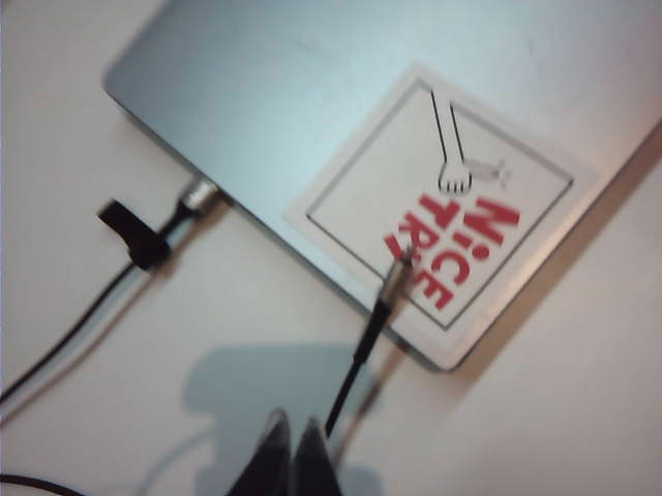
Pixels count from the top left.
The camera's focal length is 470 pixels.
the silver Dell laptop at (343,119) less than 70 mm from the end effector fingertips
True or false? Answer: false
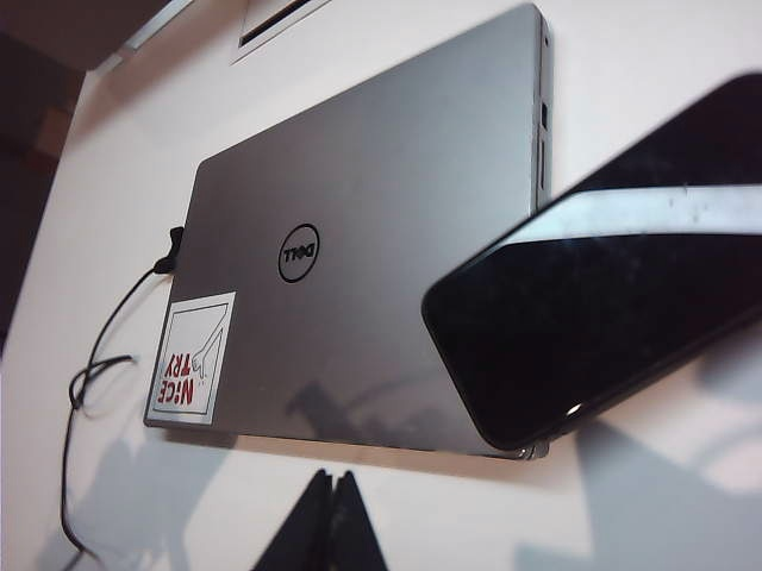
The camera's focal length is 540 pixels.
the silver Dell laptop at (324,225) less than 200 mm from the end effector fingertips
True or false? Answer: false
